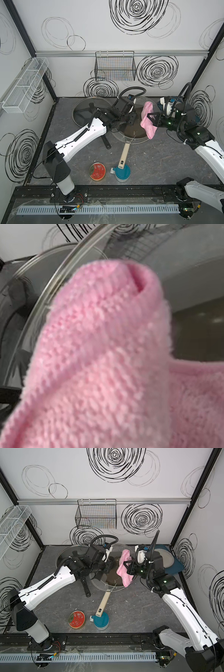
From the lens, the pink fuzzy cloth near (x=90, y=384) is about 0.085 m away.
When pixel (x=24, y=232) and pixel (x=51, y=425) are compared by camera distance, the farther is pixel (x=24, y=232).
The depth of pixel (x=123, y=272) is 0.096 m.
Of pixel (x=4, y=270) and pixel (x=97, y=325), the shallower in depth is pixel (x=97, y=325).
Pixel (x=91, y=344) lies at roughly 0.087 m from the camera.
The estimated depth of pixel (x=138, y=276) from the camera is 0.099 m.
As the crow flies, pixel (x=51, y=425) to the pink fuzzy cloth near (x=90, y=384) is 0.015 m.
